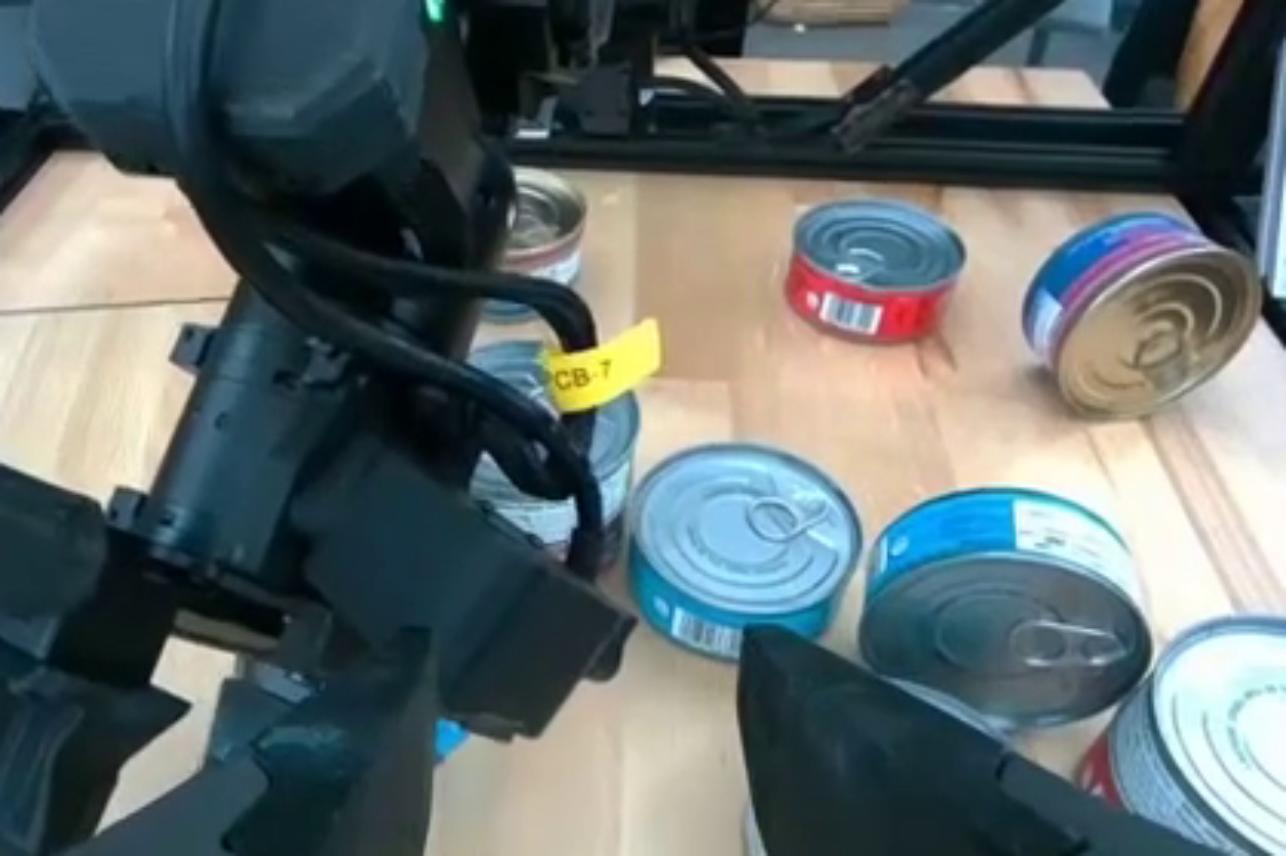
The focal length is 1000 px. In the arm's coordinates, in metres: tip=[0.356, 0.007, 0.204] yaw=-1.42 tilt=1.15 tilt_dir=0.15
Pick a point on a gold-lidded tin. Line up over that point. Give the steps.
Gold-lidded tin: pixel (1146, 299)
Going straight down, the gripper lands: below the image
Error right in the image: about 0.263 m
Error up in the image: about 0.296 m
Image right, in the arm's axes = (cos(yaw), sin(yaw)) = (cos(-1.42), sin(-1.42)) = (0.150, -0.989)
Image up, in the arm's axes = (-sin(yaw), cos(yaw)) = (0.989, 0.150)
Move = error right * image right + error up * image up = 0.263 * (0.150, -0.989) + 0.296 * (0.989, 0.150) = (0.332, -0.216) m
Target = tip + move = (0.356, 0.007) + (0.332, -0.216) = (0.688, -0.209) m
Distance to move = sqrt(0.332^2 + (-0.216)^2) = 0.396 m
Lined up already (within 0.02 m)? 0.396 >= 0.02, so no
